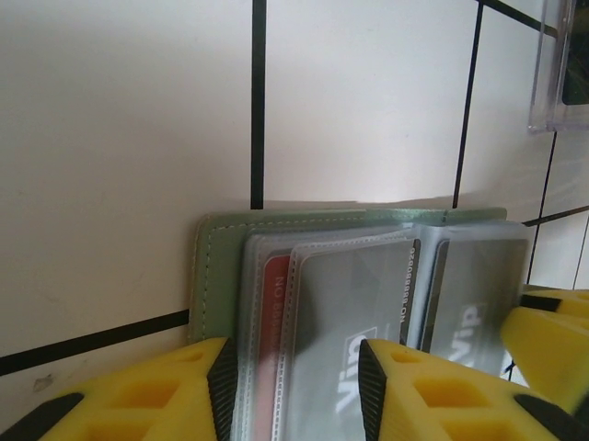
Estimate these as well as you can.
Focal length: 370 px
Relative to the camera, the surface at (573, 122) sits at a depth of 19.6 cm.
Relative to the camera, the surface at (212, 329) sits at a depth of 9.3 cm.
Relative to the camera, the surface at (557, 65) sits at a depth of 18.3 cm.
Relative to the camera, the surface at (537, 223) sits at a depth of 21.8 cm.
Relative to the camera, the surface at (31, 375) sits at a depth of 7.3 cm.
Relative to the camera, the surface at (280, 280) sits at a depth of 9.4 cm.
